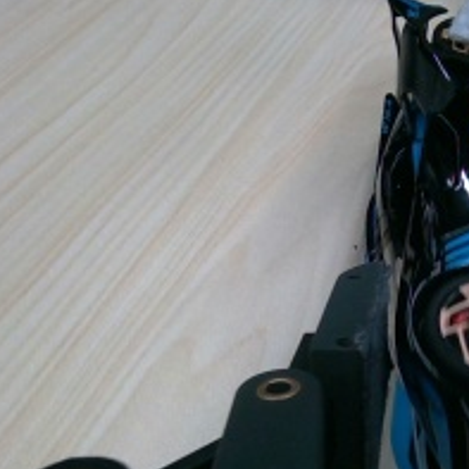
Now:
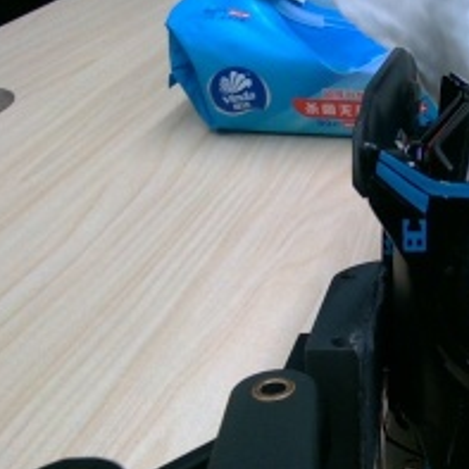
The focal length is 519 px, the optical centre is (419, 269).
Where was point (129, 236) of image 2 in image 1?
[186, 61]
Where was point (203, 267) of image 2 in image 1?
[267, 90]
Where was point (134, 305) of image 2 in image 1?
[199, 124]
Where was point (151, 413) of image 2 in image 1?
[227, 220]
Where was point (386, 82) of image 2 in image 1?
moved
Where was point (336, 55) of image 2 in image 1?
out of view
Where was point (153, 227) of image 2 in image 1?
[210, 53]
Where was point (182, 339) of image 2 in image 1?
[252, 155]
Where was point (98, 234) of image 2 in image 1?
[154, 59]
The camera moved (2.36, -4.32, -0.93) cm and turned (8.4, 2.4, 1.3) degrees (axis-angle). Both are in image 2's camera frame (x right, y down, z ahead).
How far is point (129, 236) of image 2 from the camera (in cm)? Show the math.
Same point in image 1: (186, 61)
Lens distortion: small
With the camera's turn undone = (186, 61) rotated by (-8.4, -2.4, -1.3) degrees = (167, 147)
Disparity in y = 147 - 236 = -89 px
Pixels from centre = 147 - 269 = -122 px
Depth = (focal length * move down - pixels from centre * move ahead) / disparity = (519 * (-4.32) - (-122) * (-0.93)) / (-89) = (-2242.08 - 113.46) / (-89) = -2355.54 / (-89) = 26.5 cm
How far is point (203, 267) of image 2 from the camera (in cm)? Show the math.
Same point in image 1: (267, 90)
Lens distortion: small
With the camera's turn undone = (267, 90) rotated by (-8.4, -2.4, -1.3) degrees = (246, 173)
Disparity in y = 173 - 267 = -94 px
Pixels from centre = 173 - 269 = -96 px
Depth = (focal length * move down - pixels from centre * move ahead) / disparity = (519 * (-4.32) - (-96) * (-0.93)) / (-94) = (-2242.08 - 89.28) / (-94) = -2331.36 / (-94) = 24.8 cm
